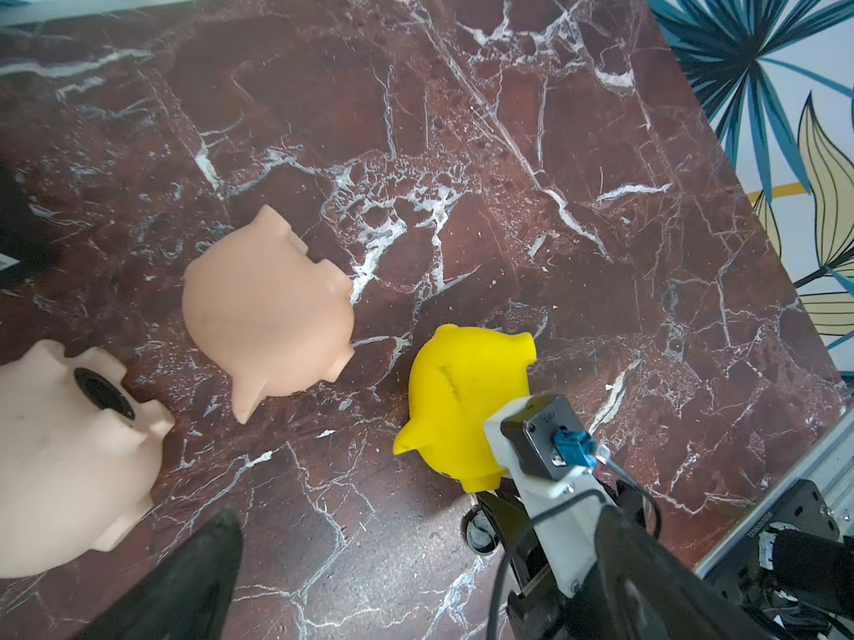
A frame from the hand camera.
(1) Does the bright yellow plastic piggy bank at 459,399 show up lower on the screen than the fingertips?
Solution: No
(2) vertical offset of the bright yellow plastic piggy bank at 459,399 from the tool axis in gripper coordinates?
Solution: Down by 3 in
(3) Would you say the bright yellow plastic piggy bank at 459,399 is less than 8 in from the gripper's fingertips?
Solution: Yes
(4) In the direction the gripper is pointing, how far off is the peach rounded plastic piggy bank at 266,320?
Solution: Approx. 5 in
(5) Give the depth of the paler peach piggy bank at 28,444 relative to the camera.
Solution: Approx. 7 in
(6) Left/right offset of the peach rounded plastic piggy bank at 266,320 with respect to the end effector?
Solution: Left by 4 in
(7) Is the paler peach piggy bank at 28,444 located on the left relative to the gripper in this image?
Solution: Yes
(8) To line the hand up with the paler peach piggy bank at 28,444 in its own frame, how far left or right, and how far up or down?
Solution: Left by 8 in, then down by 2 in
